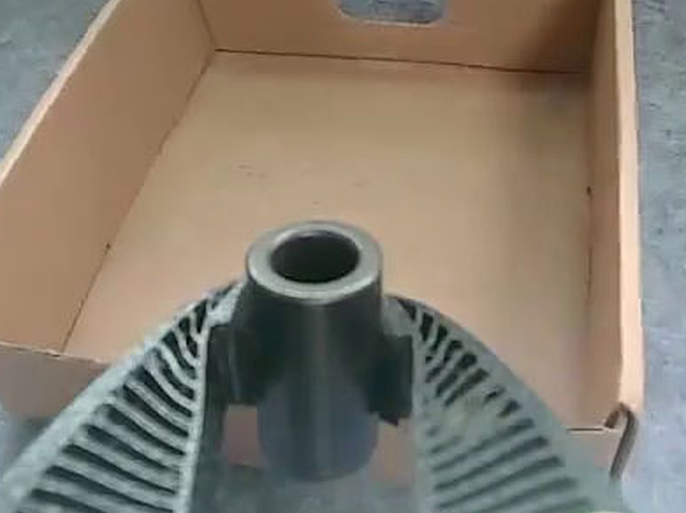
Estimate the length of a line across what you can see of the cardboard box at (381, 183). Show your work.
Actual size ~ 18.5 cm
Endpoints: (11, 147), (636, 208)
Apparent size = sqrt((636 - 11)**2 + (208 - 147)**2) = 628 px
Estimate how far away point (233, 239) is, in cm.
29.6
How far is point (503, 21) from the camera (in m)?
0.332
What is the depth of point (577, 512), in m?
0.081
